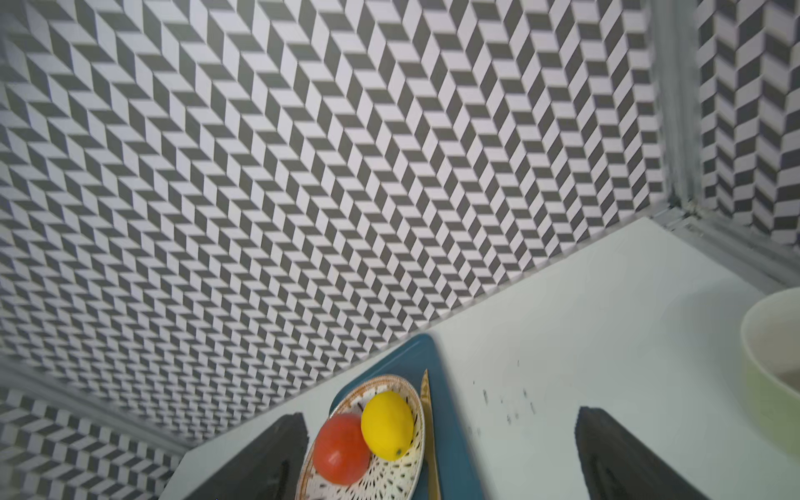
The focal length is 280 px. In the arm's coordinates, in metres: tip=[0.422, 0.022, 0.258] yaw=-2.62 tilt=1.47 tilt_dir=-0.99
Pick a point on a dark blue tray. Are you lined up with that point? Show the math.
Dark blue tray: at (454, 432)
Where the gripper would land if it went straight down: below the picture
Error right in the picture ≈ -0.089 m
Error up in the picture ≈ 0.125 m
Picture right, in the arm's axes = (cos(yaw), sin(yaw)) = (cos(-2.62), sin(-2.62)) = (-0.867, -0.498)
Picture up, in the arm's axes = (-sin(yaw), cos(yaw)) = (0.498, -0.867)
Move = error right × picture right + error up × picture up = -0.089 × (-0.867, -0.498) + 0.125 × (0.498, -0.867) = (0.139, -0.064) m
New position = tip + move = (0.422, 0.022) + (0.139, -0.064) = (0.561, -0.042) m
Distance to move = √(0.139² + (-0.064)²) = 0.153 m
Lined up (within 0.02 m)? 0.153 ≥ 0.02, so no
